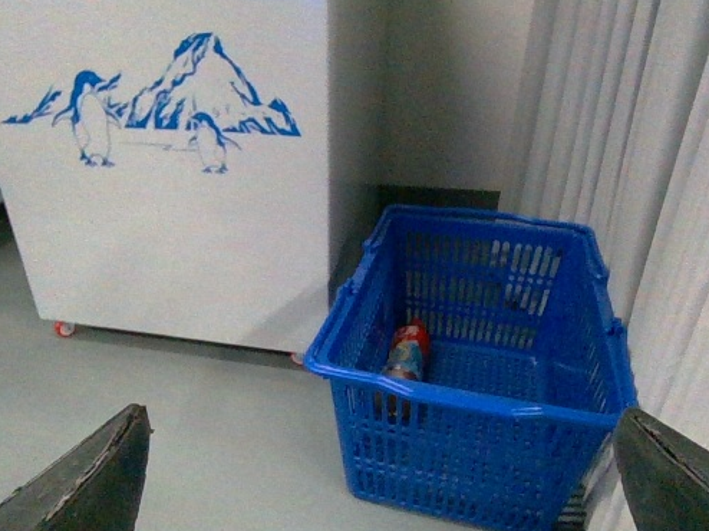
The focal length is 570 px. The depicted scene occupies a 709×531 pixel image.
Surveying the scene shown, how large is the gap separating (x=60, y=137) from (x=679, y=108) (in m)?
0.758

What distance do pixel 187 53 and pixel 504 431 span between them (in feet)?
1.899

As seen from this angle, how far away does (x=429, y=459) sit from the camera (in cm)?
66.0

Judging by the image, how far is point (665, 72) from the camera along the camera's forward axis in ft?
1.929

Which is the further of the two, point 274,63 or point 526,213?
point 526,213

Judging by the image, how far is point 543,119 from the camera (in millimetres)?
1107

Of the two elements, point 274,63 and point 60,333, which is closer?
point 274,63

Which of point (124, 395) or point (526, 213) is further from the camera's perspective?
point (526, 213)

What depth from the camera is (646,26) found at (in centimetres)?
65.1

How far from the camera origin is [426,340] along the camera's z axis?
0.937 meters

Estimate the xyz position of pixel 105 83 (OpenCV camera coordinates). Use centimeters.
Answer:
(-32.5, -23.6, 74.3)

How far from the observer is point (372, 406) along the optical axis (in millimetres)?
640

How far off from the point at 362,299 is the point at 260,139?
0.816 feet

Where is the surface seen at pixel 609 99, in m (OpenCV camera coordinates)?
(0.337, -0.219, 0.782)

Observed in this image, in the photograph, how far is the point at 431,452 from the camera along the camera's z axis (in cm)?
65.3

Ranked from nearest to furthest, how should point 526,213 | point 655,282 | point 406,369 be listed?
point 655,282
point 406,369
point 526,213

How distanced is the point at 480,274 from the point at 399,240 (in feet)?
0.468

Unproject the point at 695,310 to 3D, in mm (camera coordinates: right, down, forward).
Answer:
(279, 37, 475)

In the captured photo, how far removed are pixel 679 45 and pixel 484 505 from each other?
0.532 m

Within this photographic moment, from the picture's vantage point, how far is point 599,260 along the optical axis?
0.745 metres

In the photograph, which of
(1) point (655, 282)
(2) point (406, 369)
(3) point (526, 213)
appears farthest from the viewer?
(3) point (526, 213)

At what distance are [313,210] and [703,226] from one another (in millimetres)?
467

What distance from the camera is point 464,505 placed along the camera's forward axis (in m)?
0.688
